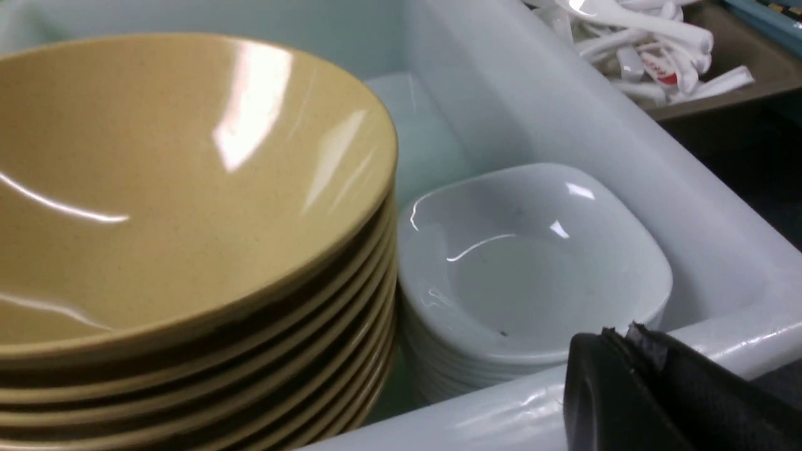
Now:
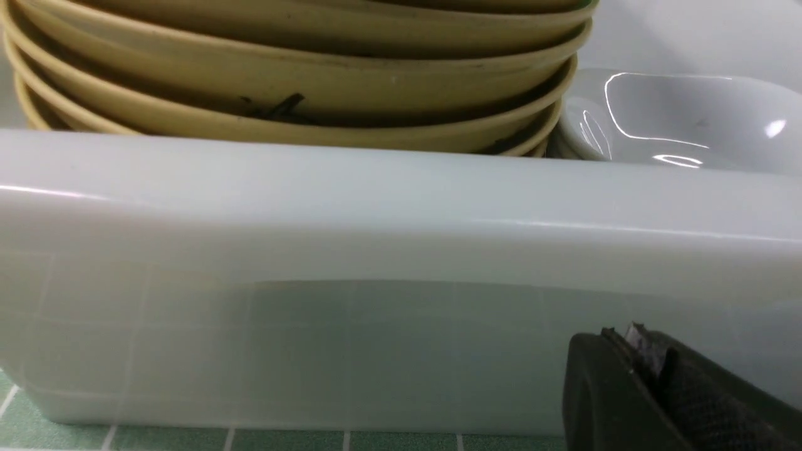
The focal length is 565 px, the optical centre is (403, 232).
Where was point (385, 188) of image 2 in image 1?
out of view
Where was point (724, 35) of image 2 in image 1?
[528, 93]
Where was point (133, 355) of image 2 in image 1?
out of view
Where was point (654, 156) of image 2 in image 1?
[485, 258]
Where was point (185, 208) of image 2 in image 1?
out of view
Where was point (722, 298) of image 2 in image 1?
out of view
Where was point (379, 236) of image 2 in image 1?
out of view
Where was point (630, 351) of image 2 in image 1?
on the gripper
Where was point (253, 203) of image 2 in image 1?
out of view
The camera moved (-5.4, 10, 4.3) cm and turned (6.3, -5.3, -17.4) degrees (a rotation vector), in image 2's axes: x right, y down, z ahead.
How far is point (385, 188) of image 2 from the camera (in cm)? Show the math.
Same point in image 1: out of view, so can't triangulate
Depth ~ 12.6 cm
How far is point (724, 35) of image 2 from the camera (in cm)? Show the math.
Same point in image 1: (528, 93)
Lens distortion: small
Corrected for the turn = (528, 93) rotated by (-6.3, 5.3, 17.4) degrees = (608, 205)
Shift in y = 205 - 35 = 170 px
Pixels from centre = 205 - 232 = -27 px
Depth = (focal length * move down - pixels from centre * move ahead) / shift = (565 * 10 - (-27) * 4.3) / 170 = (5650 - (-116.1)) / 170 = 5766.1 / 170 = 33.9 cm
